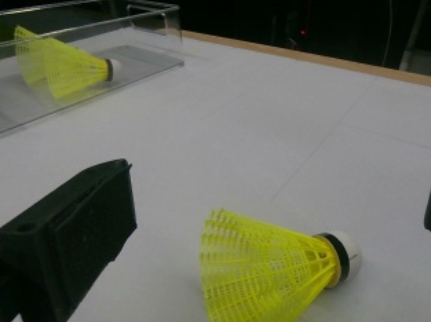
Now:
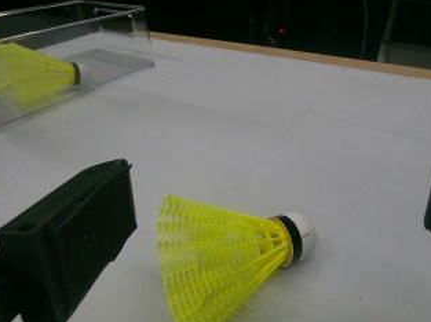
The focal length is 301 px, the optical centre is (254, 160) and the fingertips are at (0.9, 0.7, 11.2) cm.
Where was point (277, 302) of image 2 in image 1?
out of view
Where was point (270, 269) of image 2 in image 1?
[318, 290]
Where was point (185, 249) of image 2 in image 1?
[227, 262]
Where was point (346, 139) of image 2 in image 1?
[382, 153]
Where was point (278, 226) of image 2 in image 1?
[326, 245]
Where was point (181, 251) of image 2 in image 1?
[222, 263]
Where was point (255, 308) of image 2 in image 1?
out of view
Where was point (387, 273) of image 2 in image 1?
out of view
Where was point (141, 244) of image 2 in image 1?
[179, 253]
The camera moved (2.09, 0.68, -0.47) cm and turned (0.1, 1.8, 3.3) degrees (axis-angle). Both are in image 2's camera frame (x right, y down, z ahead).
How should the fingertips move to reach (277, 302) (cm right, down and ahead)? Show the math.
Same point in image 1: out of view, so can't triangulate
Depth ≈ 15.2 cm
Right of the camera = (x - centre x) × depth / focal length = (277 - 254) × 15.2 / 301 = 1.2 cm
Down from the camera = (y - centre y) × depth / focal length = (302 - 160) × 15.2 / 301 = 7.2 cm
From the fingertips = (right, down, depth) - fingertips = (1.2, 7.2, 15.2) - (0.9, 0.7, 11.2) = (0.3, 6.5, 4.0) cm
Is that point where the fingertips would close? no
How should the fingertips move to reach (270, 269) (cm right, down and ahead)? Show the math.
Same point in image 1: (318, 290)
Lens distortion: small
With the camera's turn undone = (318, 290) rotated by (-0.1, -1.8, -3.3) degrees = (316, 286)
Disparity in x = 316 - 270 = 46 px
Pixels from centre = 316 - 254 = 62 px
Depth = (focal length × move right - pixels from centre × move ahead) / disparity = (301 × 2.09 - 62 × (-0.47)) / 46 = (629.09 - (-29.14)) / 46 = 658.23 / 46 = 14.3 cm
Right of the camera = (x - centre x) × depth / focal length = (270 - 254) × 14.3 / 301 = 0.8 cm
Down from the camera = (y - centre y) × depth / focal length = (269 - 160) × 14.3 / 301 = 5.2 cm
From the fingertips = (right, down, depth) - fingertips = (0.8, 5.2, 14.3) - (0.9, 0.7, 11.2) = (-0.1, 4.5, 3.1) cm
Is that point where the fingertips would close? no
